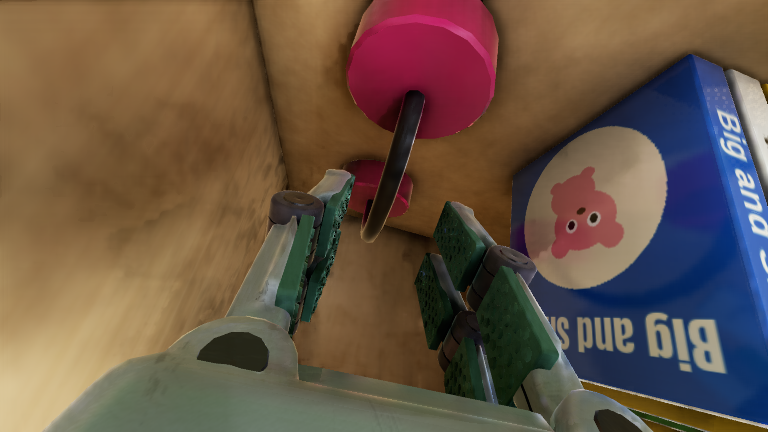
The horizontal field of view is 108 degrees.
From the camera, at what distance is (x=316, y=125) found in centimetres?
24.5

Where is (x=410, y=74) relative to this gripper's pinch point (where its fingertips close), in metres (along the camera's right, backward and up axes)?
(0.012, -0.013, 0.087)

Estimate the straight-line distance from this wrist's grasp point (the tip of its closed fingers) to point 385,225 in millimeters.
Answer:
320

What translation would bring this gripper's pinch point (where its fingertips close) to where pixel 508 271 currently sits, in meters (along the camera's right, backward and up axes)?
(0.036, 0.045, -0.001)

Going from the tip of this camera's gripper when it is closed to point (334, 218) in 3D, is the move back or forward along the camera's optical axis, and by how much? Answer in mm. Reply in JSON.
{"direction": "back", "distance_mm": 35}

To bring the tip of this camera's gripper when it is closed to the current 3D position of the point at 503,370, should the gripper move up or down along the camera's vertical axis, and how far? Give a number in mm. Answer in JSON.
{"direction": "down", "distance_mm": 21}

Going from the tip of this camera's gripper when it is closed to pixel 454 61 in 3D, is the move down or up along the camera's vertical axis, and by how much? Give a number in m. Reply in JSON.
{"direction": "up", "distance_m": 0.087}

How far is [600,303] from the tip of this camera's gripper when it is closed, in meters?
0.113

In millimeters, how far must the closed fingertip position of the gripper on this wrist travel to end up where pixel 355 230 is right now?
310

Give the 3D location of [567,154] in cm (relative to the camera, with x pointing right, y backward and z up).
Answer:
(12.6, -19.3, 4.2)

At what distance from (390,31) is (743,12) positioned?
5.76 inches

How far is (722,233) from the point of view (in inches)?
4.11

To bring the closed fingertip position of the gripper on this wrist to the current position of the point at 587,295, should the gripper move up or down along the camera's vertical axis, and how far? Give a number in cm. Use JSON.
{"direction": "down", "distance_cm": 2.7}

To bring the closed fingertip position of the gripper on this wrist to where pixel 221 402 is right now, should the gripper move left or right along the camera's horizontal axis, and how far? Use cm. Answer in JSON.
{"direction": "left", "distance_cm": 1.8}

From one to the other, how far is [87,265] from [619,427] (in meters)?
0.152

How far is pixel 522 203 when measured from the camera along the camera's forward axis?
0.227 m

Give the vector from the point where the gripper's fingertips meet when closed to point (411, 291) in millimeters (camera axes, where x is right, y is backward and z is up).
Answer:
(40, -296, -99)

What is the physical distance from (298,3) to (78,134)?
0.397ft

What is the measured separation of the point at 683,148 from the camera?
0.125 meters

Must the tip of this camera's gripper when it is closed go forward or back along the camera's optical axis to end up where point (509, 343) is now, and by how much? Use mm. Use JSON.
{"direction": "back", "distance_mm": 61}
